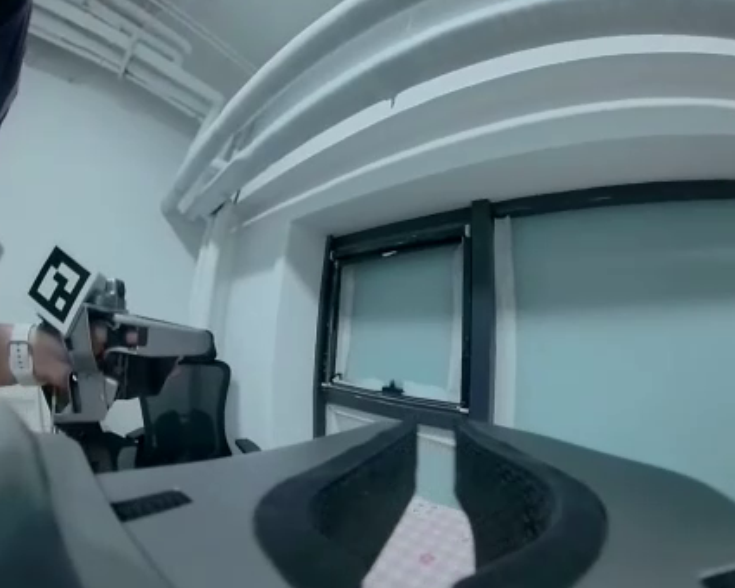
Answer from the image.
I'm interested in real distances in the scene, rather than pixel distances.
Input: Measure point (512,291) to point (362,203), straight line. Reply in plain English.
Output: The direct distance between point (512,291) and point (362,203) works out to 74.1 cm.
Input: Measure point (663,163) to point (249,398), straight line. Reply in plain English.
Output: The direct distance between point (663,163) and point (249,398) works out to 211.7 cm.
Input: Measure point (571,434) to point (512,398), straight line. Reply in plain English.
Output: The direct distance between point (571,434) and point (512,398) works out to 26.1 cm.
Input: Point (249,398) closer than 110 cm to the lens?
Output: Nope
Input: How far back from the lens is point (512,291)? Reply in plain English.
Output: The depth of point (512,291) is 90.7 cm.
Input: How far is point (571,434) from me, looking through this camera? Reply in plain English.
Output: The depth at point (571,434) is 67.8 cm.
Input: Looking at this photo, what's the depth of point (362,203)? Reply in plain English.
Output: The camera is separated from point (362,203) by 112.7 cm.
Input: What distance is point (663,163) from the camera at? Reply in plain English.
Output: From the viewpoint of this photo, point (663,163) is 44.0 cm away.
